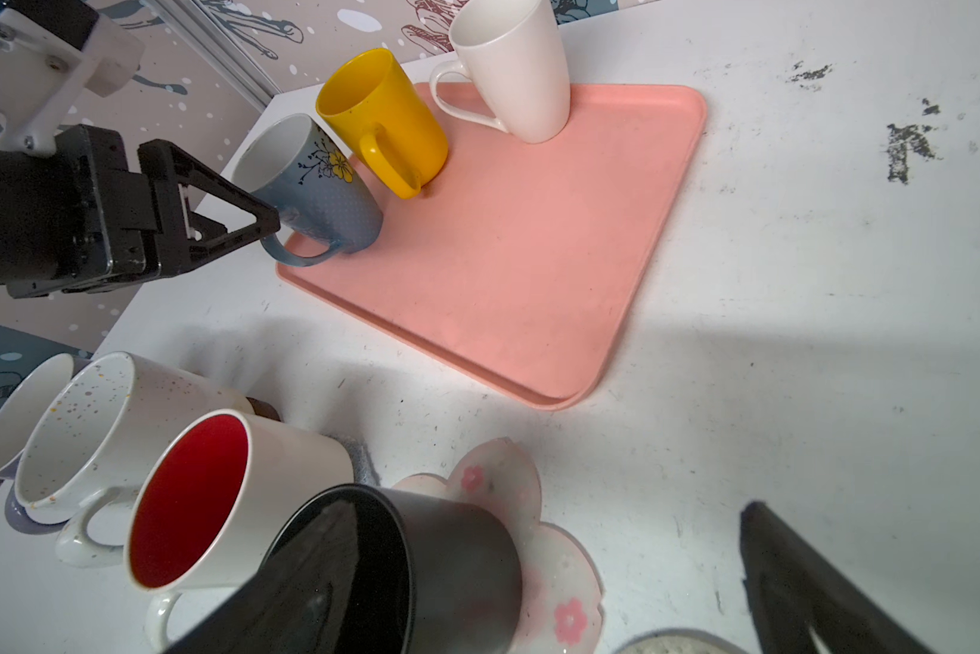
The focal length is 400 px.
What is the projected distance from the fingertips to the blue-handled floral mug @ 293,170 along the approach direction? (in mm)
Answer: 270
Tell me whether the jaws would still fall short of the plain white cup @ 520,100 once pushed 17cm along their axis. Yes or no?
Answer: yes
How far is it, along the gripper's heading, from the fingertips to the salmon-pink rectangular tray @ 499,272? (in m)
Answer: 0.234
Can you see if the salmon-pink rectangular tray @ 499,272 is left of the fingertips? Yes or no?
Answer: yes
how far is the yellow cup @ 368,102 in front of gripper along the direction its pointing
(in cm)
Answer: 29.8
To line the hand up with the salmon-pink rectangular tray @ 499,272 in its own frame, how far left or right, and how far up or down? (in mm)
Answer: left: 35, down: 44
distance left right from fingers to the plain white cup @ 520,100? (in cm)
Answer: left: 1.9
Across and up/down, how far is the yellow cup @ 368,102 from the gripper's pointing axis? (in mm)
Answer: left: 142, up: 69
